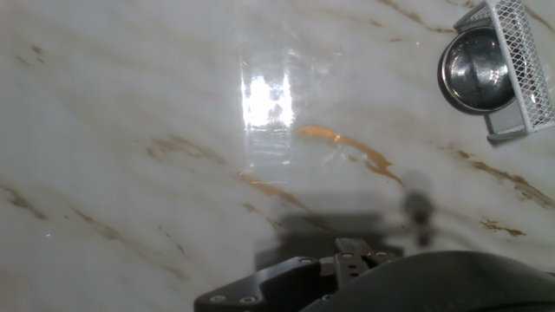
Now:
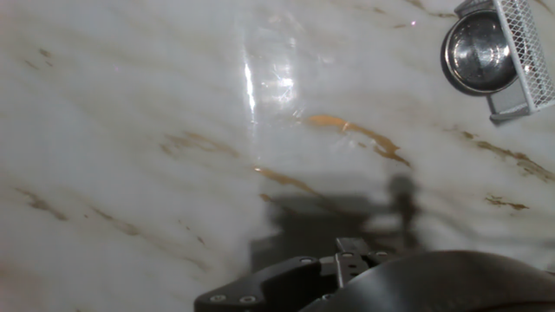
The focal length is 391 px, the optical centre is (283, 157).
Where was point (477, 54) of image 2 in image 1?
[476, 71]
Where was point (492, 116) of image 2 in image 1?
[490, 136]
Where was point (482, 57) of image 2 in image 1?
[481, 75]
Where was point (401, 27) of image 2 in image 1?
[397, 41]
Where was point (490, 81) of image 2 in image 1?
[488, 100]
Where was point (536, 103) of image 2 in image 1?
[533, 123]
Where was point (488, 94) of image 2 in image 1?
[486, 113]
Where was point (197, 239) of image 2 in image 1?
[177, 247]
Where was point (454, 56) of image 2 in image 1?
[451, 73]
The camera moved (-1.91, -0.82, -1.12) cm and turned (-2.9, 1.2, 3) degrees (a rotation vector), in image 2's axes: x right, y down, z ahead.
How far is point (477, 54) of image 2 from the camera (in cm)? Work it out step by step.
Match in image 1: (476, 71)
Lens distortion: small
Corrected for the turn = (476, 71) rotated by (2.9, -1.2, -3) degrees = (463, 41)
Parallax in x = 463 - 477 = -14 px
Pixels from centre = 463 - 283 = 180 px
Depth = (focal length * move right - pixels from centre * move ahead) / parallax = (391 * (-1.91) - 180 * (-1.12)) / (-14) = (-746.81 - (-201.6)) / (-14) = -545.21 / (-14) = 38.9 cm
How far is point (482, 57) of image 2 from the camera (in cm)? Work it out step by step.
Match in image 1: (481, 75)
Lens distortion: small
Corrected for the turn = (481, 75) rotated by (2.9, -1.2, -3) degrees = (468, 45)
Parallax in x = 468 - 482 = -14 px
Pixels from centre = 468 - 283 = 185 px
Depth = (focal length * move right - pixels from centre * move ahead) / parallax = (391 * (-1.91) - 185 * (-1.12)) / (-14) = (-746.81 - (-207.2)) / (-14) = -539.61 / (-14) = 38.5 cm
